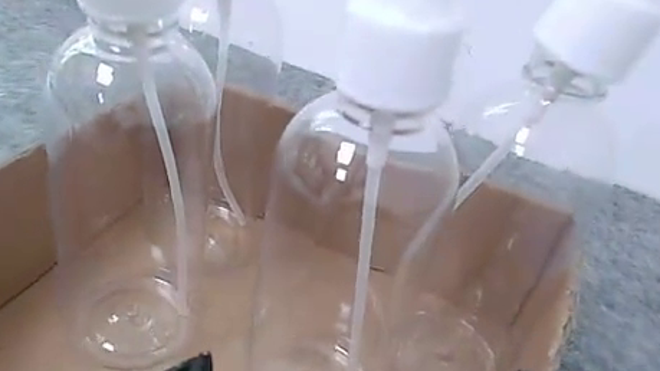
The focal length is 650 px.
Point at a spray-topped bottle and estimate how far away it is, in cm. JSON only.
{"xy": [364, 183], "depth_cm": 14.2}
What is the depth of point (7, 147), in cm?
28.9
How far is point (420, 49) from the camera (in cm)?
12.1
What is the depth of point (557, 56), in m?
0.15
